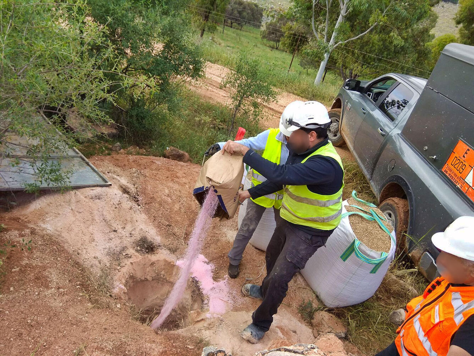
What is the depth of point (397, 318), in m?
3.38
